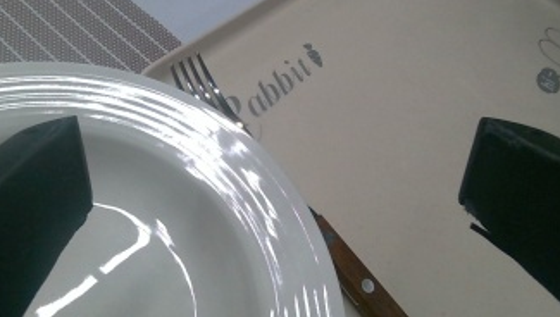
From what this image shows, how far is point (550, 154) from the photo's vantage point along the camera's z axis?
0.231ft

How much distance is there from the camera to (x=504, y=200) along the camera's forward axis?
0.258 feet

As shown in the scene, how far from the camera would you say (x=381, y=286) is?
169 mm

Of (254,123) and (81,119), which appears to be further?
(254,123)

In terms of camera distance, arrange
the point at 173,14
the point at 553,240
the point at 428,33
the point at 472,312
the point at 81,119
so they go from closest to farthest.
1. the point at 553,240
2. the point at 81,119
3. the point at 472,312
4. the point at 173,14
5. the point at 428,33

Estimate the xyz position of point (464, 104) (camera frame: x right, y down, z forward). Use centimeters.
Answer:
(12.3, -3.6, 26.1)

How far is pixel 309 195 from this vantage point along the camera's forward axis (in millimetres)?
194

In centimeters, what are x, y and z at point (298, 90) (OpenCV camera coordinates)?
(1.1, -4.1, 22.7)

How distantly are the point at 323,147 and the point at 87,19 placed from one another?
15.9 cm

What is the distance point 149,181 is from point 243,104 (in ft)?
0.252

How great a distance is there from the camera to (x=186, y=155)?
15.8cm

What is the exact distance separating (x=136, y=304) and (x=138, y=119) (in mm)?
76

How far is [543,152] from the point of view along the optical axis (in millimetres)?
71

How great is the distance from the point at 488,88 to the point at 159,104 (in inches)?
9.13

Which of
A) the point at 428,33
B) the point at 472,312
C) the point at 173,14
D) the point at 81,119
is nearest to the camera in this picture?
the point at 81,119

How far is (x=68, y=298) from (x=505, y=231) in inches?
5.74

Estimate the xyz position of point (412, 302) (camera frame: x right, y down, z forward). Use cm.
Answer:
(6.3, 6.9, 18.1)

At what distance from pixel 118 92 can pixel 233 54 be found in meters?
0.088

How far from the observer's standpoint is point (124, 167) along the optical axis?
0.157 m

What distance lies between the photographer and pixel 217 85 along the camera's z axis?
0.214 meters

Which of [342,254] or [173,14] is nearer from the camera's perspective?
[342,254]

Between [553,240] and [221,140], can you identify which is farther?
[221,140]

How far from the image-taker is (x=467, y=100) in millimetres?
263
